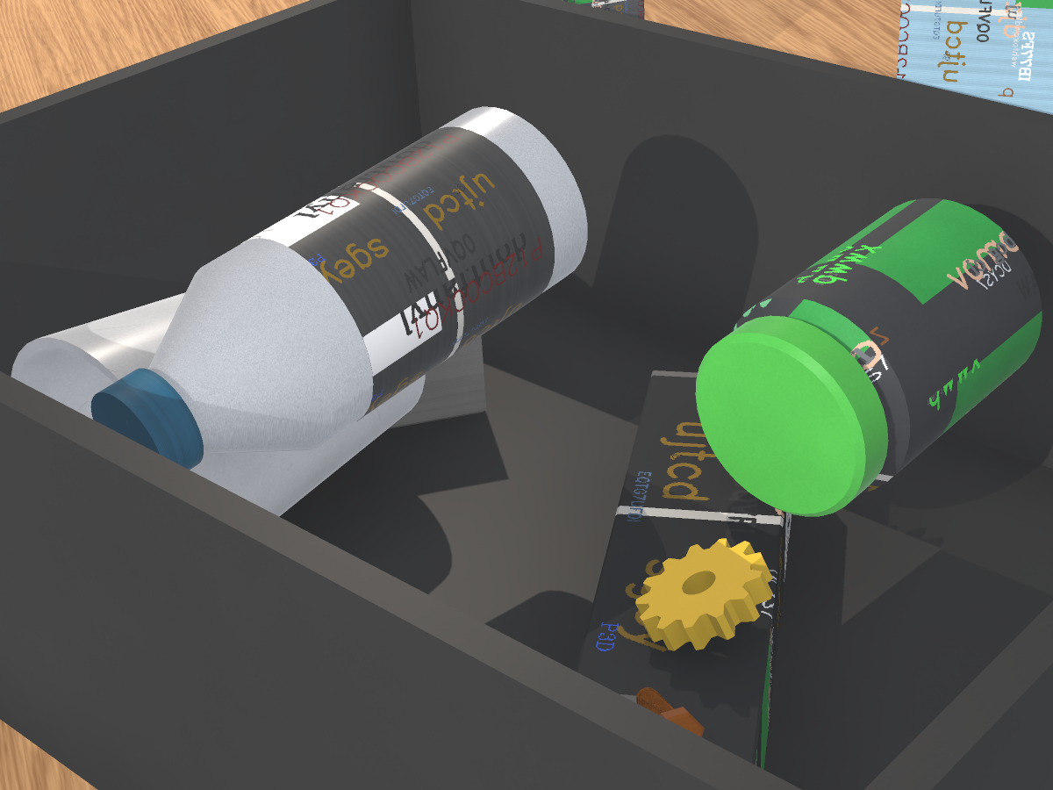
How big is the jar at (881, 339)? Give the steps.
Real span ~ 10.8 cm
Edges: (728, 472), (1005, 233)
Apparent span = sqrt((1005 - 728)**2 + (472 - 233)**2) = 366 px
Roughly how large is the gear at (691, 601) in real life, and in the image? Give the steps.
Real span ~ 3.5 cm
Edges: (644, 625), (765, 564)
Apparent span = sqrt((765 - 644)**2 + (625 - 564)**2) = 136 px
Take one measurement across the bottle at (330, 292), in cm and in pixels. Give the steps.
Real span ~ 5.7 cm
Edges: (281, 220), (398, 392)
Apparent span = sqrt((398 - 281)**2 + (392 - 220)**2) = 208 px
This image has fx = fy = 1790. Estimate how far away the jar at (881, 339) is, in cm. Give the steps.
Depth = focal length * real span / apparent span = 1790 * 10.8 / 366 = 52.8 cm
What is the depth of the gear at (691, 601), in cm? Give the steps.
Depth = focal length * real span / apparent span = 1790 * 3.5 / 136 = 46.1 cm
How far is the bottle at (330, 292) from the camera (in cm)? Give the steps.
Depth = focal length * real span / apparent span = 1790 * 5.7 / 208 = 49.1 cm
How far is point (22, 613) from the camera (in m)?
0.468
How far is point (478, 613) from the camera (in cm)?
53.7
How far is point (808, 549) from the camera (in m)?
0.557
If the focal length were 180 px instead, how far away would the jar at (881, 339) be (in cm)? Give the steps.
Depth = focal length * real span / apparent span = 180 * 10.8 / 366 = 5.3 cm
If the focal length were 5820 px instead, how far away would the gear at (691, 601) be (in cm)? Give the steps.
Depth = focal length * real span / apparent span = 5820 * 3.5 / 136 = 149.8 cm
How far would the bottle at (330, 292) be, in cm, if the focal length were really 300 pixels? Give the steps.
Depth = focal length * real span / apparent span = 300 * 5.7 / 208 = 8.2 cm
